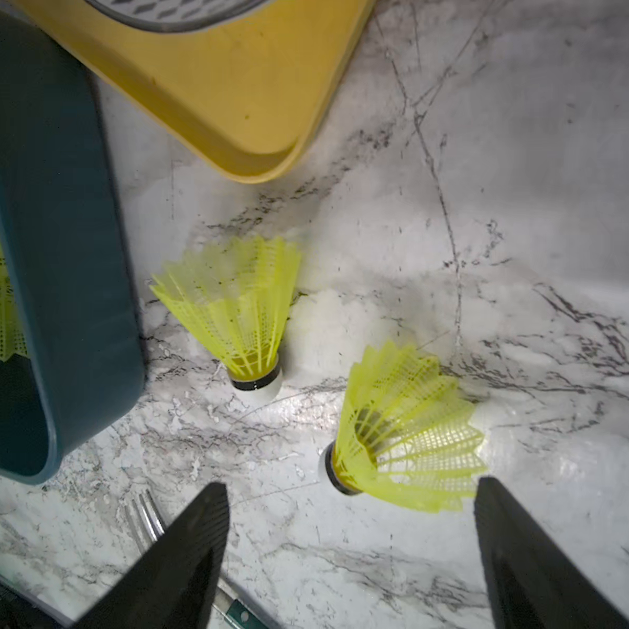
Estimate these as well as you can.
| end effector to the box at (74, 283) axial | 10.7 centimeters |
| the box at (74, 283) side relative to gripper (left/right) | left |
